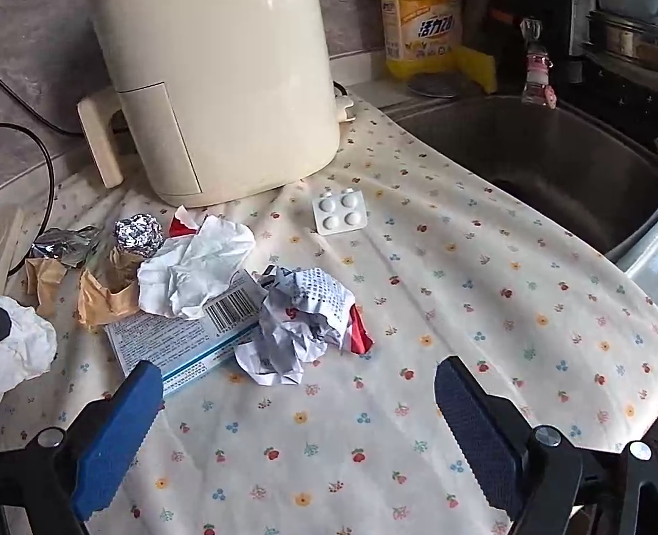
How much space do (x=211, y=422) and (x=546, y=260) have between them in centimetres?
25.4

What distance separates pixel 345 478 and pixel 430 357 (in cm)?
8.7

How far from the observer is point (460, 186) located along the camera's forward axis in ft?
1.05

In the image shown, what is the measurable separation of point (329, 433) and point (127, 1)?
32.4cm

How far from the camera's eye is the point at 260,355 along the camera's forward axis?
0.678 feet

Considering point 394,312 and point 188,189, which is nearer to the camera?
point 394,312

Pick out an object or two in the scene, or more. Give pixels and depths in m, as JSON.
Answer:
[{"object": "yellow detergent bottle", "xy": [422, 14], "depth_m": 0.454}, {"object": "cream air fryer", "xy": [212, 65], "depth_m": 0.248}, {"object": "sink", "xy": [541, 163], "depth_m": 0.510}, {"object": "blister pack", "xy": [340, 213], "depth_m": 0.297}, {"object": "foil ball", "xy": [138, 234], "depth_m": 0.280}, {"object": "barcode", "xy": [233, 309], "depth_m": 0.227}]

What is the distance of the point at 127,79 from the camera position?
0.24 metres

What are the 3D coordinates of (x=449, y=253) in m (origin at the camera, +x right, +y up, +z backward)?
(0.089, 0.010, -0.268)

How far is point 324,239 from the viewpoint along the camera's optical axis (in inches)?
11.70

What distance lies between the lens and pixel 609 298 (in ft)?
0.70

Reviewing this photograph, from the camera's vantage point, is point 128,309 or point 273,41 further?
point 273,41

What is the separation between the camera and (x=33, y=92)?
1.150 feet

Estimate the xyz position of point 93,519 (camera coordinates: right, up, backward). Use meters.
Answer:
(-0.135, -0.152, -0.150)

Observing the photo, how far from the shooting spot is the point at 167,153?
0.29 m

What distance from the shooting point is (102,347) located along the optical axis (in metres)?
0.24

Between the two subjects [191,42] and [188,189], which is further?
[188,189]

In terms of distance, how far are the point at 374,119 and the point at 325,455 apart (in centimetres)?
37.8
